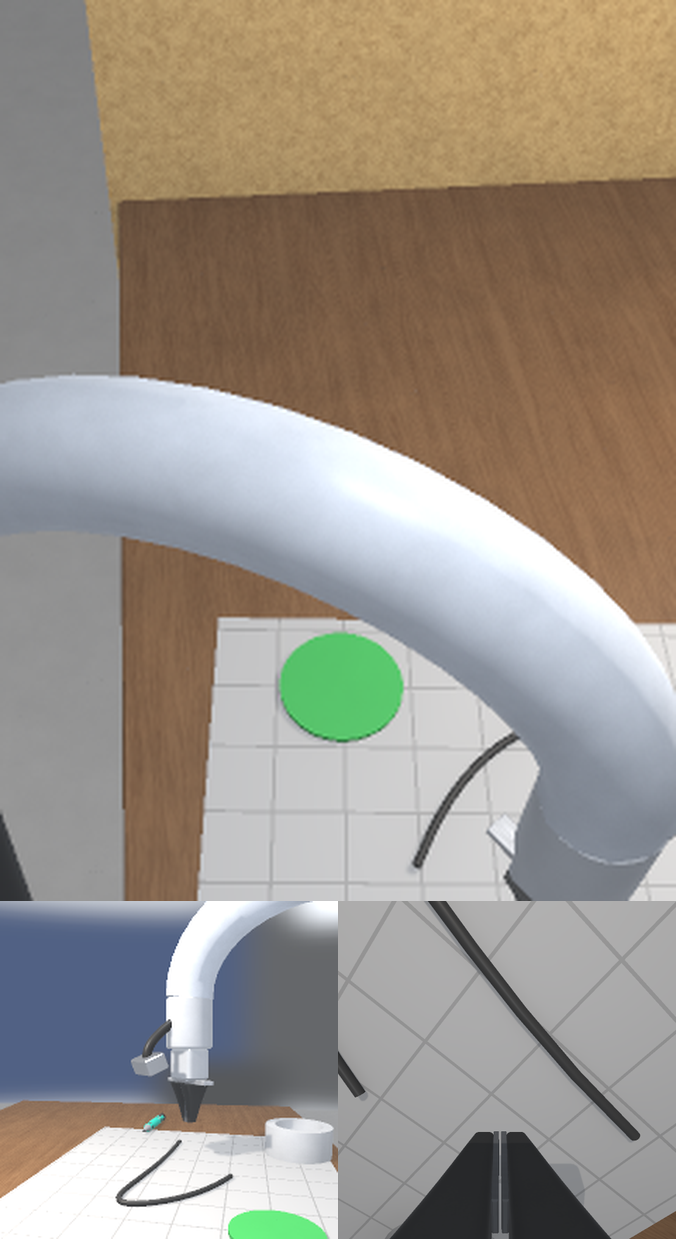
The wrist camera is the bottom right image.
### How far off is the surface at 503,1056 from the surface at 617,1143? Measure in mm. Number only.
99

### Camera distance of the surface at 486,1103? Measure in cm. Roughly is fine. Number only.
16

